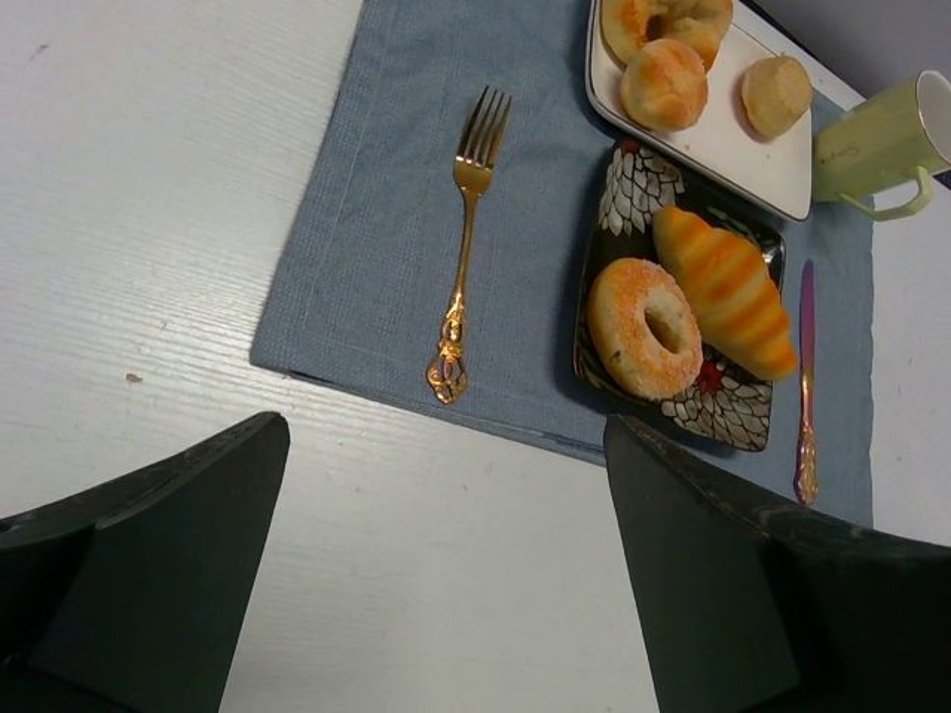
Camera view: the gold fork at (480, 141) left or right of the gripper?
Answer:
right
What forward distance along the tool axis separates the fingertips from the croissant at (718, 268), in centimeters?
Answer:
roughly 22.7 cm
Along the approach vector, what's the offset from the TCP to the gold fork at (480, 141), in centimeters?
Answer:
roughly 27.1 cm
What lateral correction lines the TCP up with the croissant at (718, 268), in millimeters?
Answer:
181 mm to the right
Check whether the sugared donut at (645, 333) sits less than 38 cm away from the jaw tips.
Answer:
yes
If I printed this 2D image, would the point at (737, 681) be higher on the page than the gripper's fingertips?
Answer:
no
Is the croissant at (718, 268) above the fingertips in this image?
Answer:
yes
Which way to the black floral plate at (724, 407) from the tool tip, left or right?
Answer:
right
